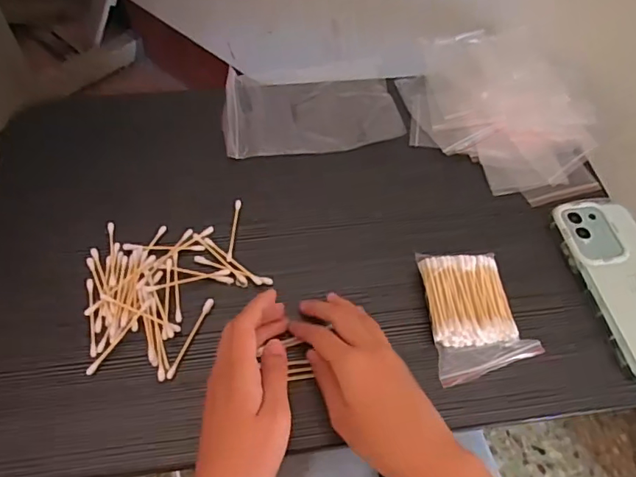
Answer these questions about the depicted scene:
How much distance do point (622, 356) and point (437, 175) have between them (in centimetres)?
22.0

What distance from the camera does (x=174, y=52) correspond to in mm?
1218

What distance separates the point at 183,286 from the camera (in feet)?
1.424

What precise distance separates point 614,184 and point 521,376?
0.364 meters

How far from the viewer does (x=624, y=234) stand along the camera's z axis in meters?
0.464

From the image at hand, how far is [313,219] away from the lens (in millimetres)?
487

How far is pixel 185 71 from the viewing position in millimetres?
1225

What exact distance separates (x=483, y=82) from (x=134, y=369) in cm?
44.4

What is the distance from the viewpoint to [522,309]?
446 millimetres

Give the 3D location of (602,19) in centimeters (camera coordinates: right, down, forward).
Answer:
(30.5, -23.5, 55.9)

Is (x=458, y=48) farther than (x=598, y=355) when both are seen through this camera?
Yes

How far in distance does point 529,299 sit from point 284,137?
281mm

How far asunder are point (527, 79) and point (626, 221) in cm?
18.2

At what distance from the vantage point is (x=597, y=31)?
1.868 ft

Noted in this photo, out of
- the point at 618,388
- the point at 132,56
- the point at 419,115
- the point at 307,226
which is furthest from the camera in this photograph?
the point at 132,56

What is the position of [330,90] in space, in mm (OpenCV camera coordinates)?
(14, -162, 573)

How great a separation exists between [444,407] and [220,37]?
881mm

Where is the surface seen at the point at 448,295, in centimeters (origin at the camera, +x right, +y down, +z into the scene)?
(10.5, 4.6, 41.7)

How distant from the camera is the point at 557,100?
55.3cm

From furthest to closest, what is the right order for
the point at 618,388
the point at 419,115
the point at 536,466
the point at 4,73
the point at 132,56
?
the point at 132,56 → the point at 4,73 → the point at 536,466 → the point at 419,115 → the point at 618,388

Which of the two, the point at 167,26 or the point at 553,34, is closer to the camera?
the point at 553,34

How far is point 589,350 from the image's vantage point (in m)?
0.418

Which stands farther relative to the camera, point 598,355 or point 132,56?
point 132,56
